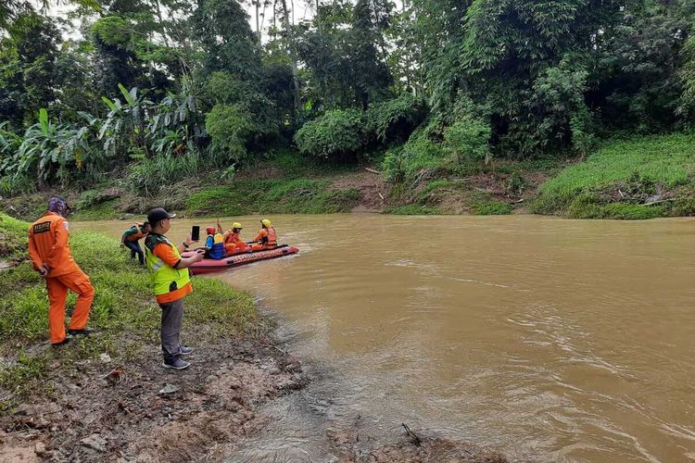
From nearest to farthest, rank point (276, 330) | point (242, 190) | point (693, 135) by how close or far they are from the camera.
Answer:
point (276, 330), point (693, 135), point (242, 190)

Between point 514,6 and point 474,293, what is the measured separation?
54.4ft

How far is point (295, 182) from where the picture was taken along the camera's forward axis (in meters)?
23.3

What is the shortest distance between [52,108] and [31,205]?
7.57m

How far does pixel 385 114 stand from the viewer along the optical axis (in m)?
23.1

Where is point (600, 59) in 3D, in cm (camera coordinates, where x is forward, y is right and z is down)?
(1920, 1090, -742)

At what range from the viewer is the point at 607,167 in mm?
16188

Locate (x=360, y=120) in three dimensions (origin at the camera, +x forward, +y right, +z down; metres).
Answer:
(23.62, 0.66, -5.88)

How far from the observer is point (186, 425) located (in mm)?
3252

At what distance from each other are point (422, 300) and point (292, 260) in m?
4.42

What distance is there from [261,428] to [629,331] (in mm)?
3942

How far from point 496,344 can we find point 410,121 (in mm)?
20463

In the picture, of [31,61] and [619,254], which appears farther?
[31,61]

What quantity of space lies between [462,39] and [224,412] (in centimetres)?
2120

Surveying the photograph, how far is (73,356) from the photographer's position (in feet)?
13.4

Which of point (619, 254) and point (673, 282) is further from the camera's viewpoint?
point (619, 254)

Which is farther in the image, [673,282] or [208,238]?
[208,238]

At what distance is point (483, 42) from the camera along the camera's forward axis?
18.9 metres

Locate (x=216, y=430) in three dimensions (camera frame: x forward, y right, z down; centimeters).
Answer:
(324, -95, 145)

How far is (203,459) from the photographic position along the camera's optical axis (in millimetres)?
2955

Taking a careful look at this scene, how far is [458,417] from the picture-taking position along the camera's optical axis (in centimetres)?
338

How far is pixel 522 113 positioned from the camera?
795 inches

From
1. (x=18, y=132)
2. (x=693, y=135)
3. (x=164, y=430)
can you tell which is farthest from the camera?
(x=18, y=132)
